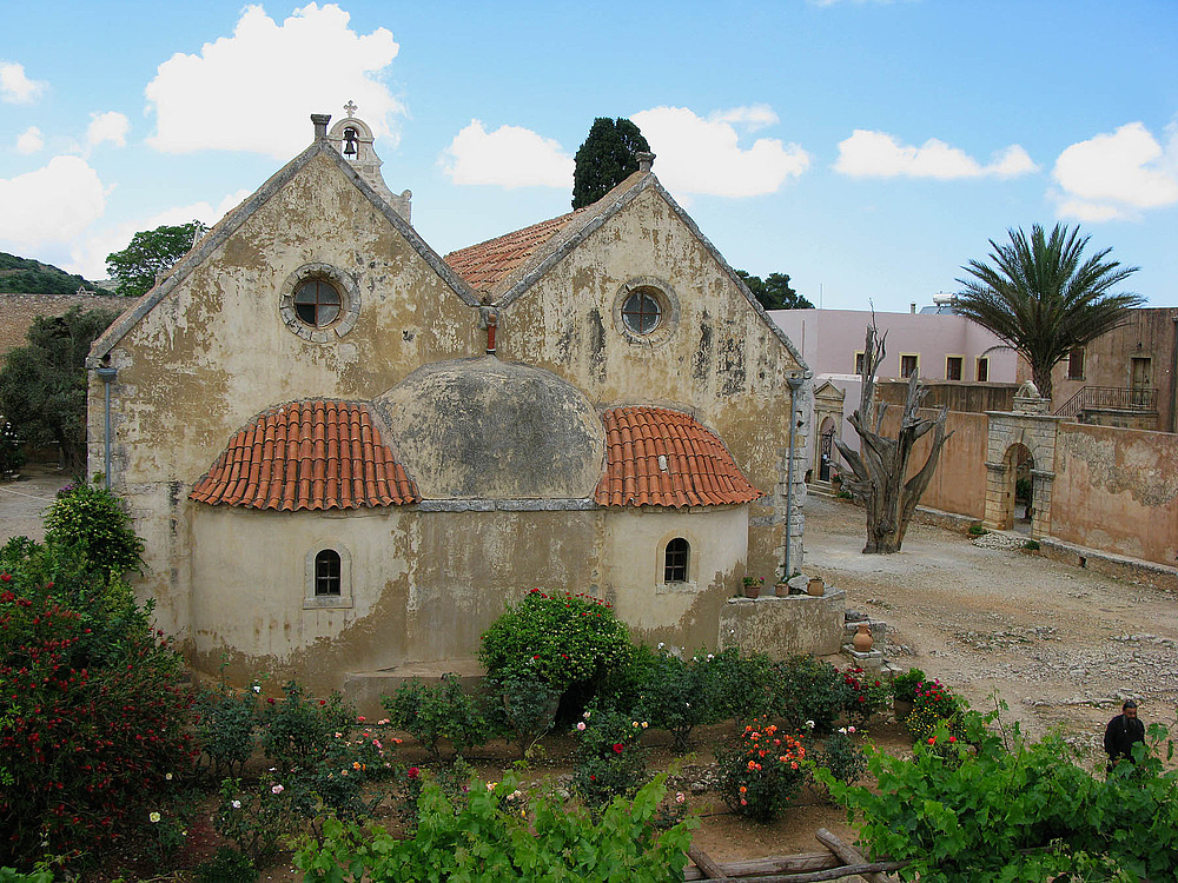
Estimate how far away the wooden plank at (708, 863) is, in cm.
798.8
